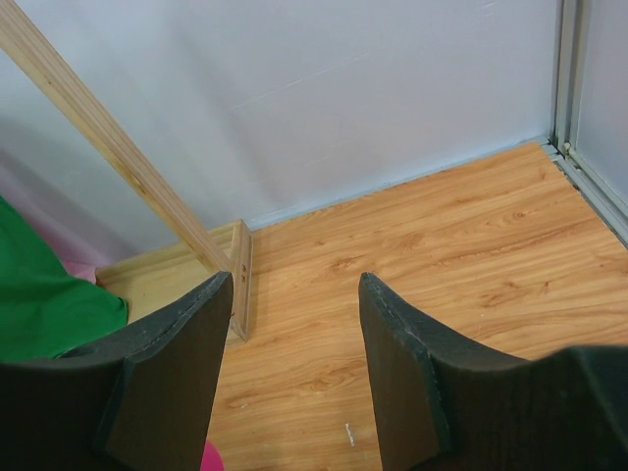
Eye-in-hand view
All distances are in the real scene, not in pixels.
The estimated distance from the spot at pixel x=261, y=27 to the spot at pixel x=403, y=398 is 56.8 centimetres.
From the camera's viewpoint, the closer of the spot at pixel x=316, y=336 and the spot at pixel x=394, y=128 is the spot at pixel x=316, y=336.
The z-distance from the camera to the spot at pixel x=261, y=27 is 53.8 centimetres.
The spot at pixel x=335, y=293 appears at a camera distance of 59.0 centimetres.
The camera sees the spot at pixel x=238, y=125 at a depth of 64.1 centimetres.
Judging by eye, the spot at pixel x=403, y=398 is 8.2 centimetres from the camera.
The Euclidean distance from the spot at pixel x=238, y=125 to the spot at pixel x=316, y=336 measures 36.6 centimetres.
